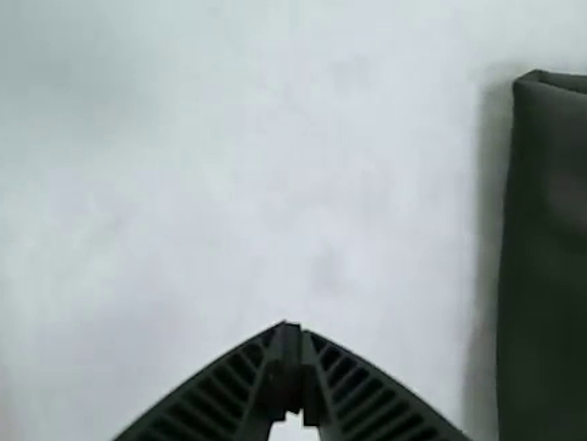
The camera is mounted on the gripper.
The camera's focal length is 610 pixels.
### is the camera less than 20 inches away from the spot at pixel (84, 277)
yep

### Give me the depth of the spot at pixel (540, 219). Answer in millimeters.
about 187 millimeters

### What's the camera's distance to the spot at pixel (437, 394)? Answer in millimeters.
about 216 millimeters

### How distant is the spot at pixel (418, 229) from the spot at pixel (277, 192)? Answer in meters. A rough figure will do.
about 0.05 meters

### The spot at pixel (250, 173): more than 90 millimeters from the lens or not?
yep

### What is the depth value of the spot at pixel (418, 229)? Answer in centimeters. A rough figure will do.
about 20 centimeters

